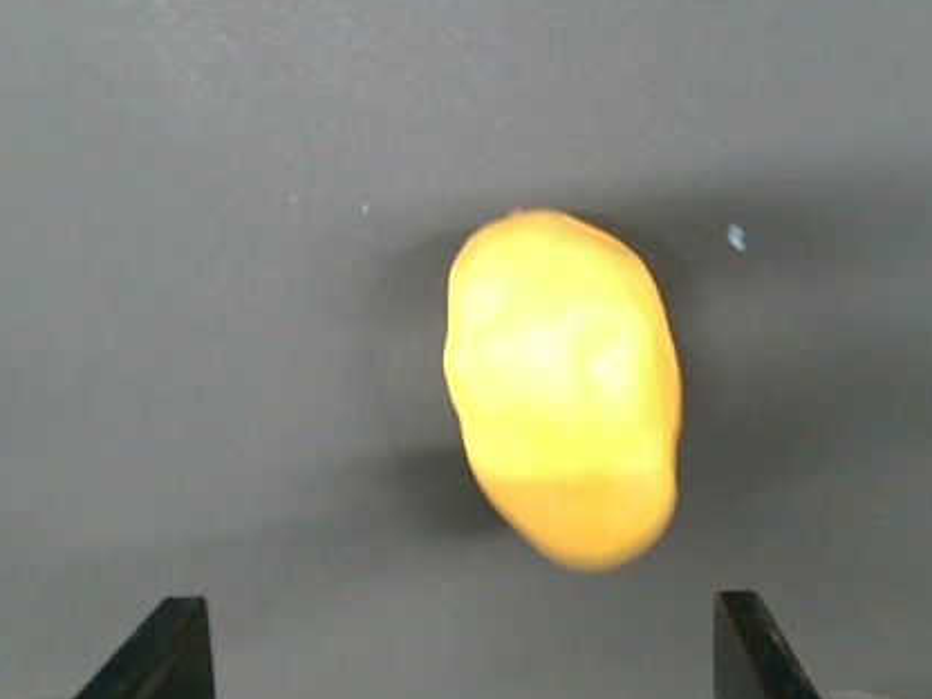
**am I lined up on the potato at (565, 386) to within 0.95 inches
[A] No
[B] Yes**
[A] No

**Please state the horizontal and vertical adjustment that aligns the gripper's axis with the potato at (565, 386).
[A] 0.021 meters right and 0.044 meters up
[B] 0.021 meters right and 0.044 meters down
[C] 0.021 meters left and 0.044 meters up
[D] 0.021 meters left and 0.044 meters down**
[A] 0.021 meters right and 0.044 meters up

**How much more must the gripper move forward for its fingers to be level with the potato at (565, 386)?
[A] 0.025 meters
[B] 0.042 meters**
[B] 0.042 meters

